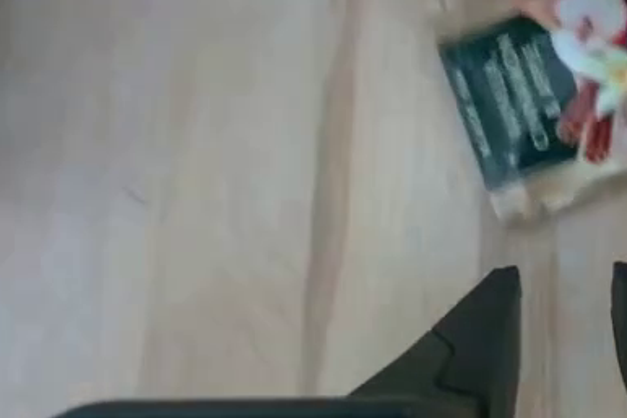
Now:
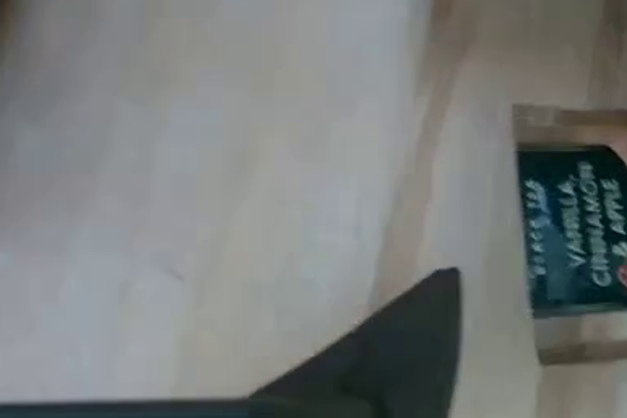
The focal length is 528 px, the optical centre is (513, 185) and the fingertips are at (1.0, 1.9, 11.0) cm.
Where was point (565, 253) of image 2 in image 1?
[502, 126]
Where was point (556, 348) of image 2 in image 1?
[516, 214]
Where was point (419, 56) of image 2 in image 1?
out of view
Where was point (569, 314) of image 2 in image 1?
[517, 179]
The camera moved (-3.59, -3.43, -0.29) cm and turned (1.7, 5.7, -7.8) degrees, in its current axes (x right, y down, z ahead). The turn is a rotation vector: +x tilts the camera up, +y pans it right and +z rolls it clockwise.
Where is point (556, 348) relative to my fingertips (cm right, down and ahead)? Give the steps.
Match in image 1: (516, 214)
Lens distortion: small
Corrected for the turn = (516, 214) rotated by (-1.7, -5.7, 7.8) degrees = (458, 226)
Parallax in y = 226 − 348 = -122 px
Pixels from centre = 226 − 185 = 41 px
Depth = (focal length × move down − pixels from centre × move ahead) / parallax = (528 × (-3.43) − 41 × (-0.29)) / (-122) = (-1811.04 − (-11.89)) / (-122) = -1799.15 / (-122) = 14.7 cm
Right of the camera = (x − centre x) × depth / focal length = (556 − 513) × 14.7 / 528 = 1.2 cm
Down from the camera = (y − centre y) × depth / focal length = (348 − 185) × 14.7 / 528 = 4.5 cm
Offset = (right, down, depth) − fingertips = (1.2, 4.5, 14.7) − (1.0, 1.9, 11.0) = (0.2, 2.6, 3.7) cm
Would closing now pinch that exact spot? no
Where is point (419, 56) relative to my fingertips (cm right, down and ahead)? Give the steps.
Match in image 1: out of view, so can't triangulate
Depth ≈ 14.9 cm
Right of the camera = (x − centre x) × depth / focal length = (419 − 513) × 14.9 / 528 = -2.7 cm
Down from the camera = (y − centre y) × depth / focal length = (56 − 185) × 14.9 / 528 = -3.6 cm
Offset = (right, down, depth) − fingertips = (-2.7, -3.6, 14.9) − (1.0, 1.9, 11.0) = (-3.7, -5.5, 3.9) cm
Would closing now pinch that exact spot? no
